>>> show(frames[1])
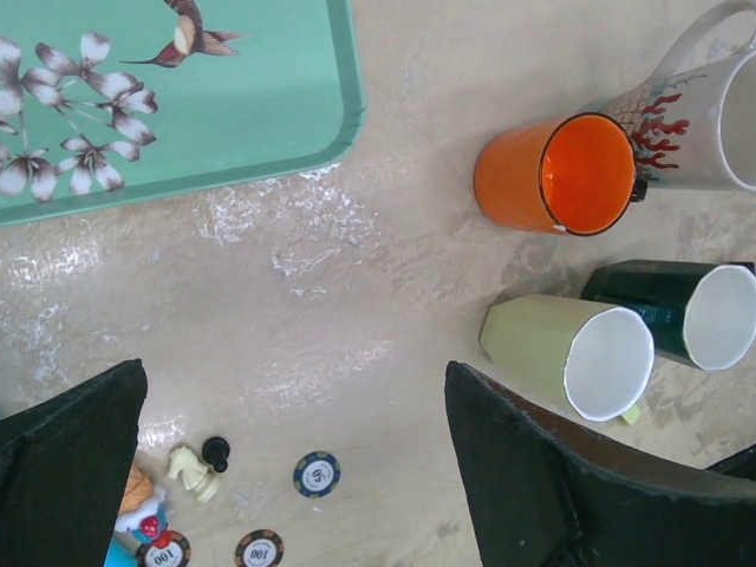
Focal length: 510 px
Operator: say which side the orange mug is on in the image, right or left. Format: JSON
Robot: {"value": "right"}
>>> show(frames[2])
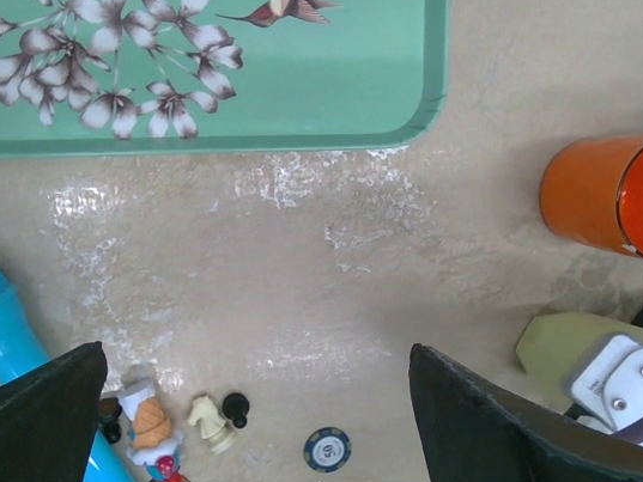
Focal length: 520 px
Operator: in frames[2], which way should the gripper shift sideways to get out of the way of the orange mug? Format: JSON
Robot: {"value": "left"}
